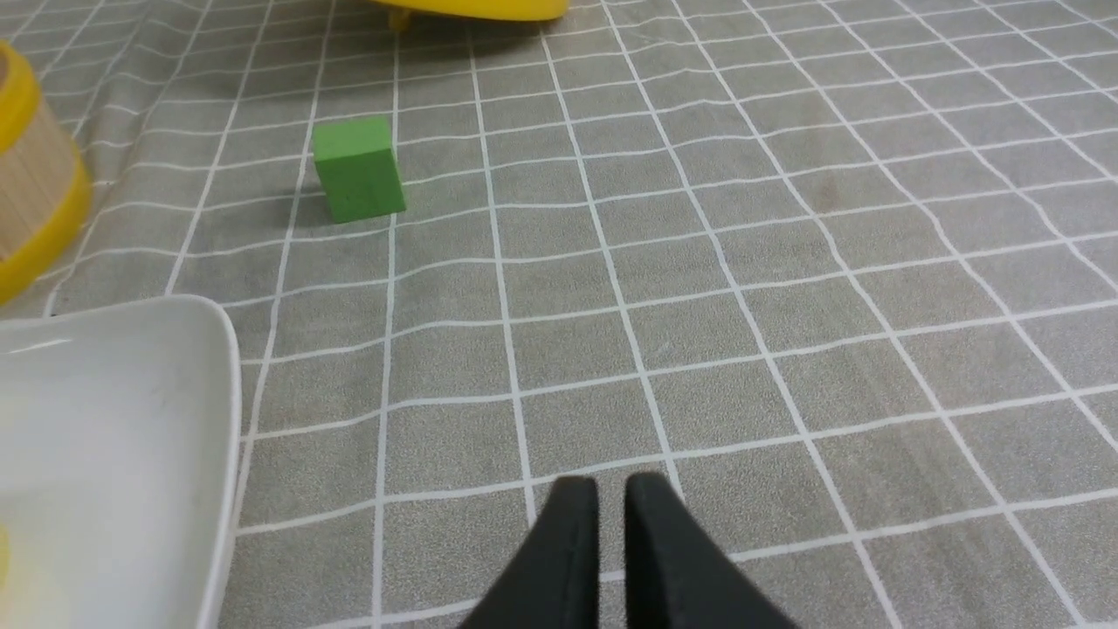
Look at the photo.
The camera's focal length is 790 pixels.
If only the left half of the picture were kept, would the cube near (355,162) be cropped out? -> no
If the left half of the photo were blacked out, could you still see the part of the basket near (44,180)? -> no
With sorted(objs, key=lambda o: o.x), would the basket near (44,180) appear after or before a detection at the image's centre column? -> before
